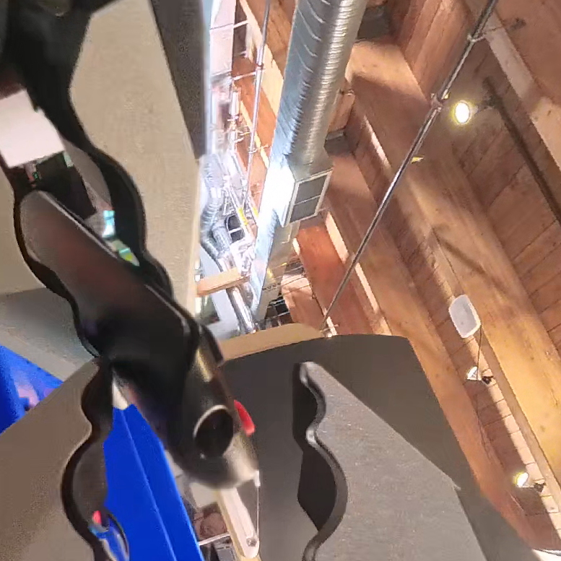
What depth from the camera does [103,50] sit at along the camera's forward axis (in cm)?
13.3

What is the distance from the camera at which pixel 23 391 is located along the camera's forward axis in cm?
33.8

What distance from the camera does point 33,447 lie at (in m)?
0.093

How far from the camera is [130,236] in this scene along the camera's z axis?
15.9 centimetres

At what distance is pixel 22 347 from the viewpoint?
0.144 m

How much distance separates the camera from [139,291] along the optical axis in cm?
14.4

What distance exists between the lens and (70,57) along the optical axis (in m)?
0.130

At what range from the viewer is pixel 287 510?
2.189 feet

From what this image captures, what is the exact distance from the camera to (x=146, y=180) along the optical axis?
0.150 meters
